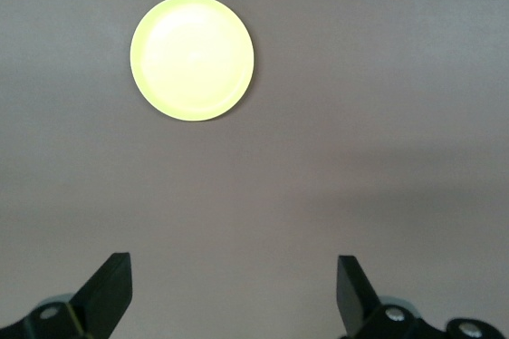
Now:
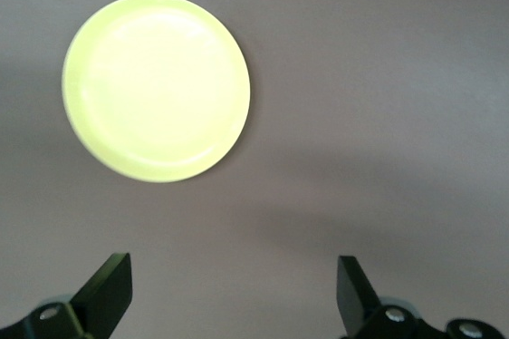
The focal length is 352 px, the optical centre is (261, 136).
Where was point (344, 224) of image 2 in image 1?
[342, 117]
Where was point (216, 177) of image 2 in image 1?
[245, 109]
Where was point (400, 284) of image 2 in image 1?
[395, 150]
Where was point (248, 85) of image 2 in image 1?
[250, 40]
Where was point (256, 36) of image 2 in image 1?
[245, 6]
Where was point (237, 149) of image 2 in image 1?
[254, 85]
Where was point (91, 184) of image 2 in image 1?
[164, 137]
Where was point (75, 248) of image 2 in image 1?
[164, 186]
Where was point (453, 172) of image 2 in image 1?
[407, 60]
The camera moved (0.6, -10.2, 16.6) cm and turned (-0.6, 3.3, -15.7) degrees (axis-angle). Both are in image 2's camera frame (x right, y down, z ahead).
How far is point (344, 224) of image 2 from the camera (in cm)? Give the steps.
Same point in image 1: (342, 117)
Lens distortion: small
Corrected for the turn = (342, 117) rotated by (0.6, -3.3, 15.7) degrees = (324, 133)
Parallax in y = 133 - 224 = -91 px
Pixels from centre = 133 - 136 = -3 px
Depth = (focal length * move down - pixels from centre * move ahead) / parallax = (352 * (-10.2) - (-3) * 16.6) / (-91) = (-3590.4 - (-49.8)) / (-91) = -3540.6 / (-91) = 38.9 cm
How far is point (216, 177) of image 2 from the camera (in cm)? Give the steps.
Same point in image 1: (245, 109)
Lens distortion: small
Corrected for the turn = (245, 109) rotated by (0.6, -3.3, 15.7) degrees = (233, 99)
Parallax in y = 99 - 177 = -78 px
Pixels from centre = 99 - 136 = -37 px
Depth = (focal length * move down - pixels from centre * move ahead) / parallax = (352 * (-10.2) - (-37) * 16.6) / (-78) = (-3590.4 - (-614.2)) / (-78) = -2976.2 / (-78) = 38.2 cm
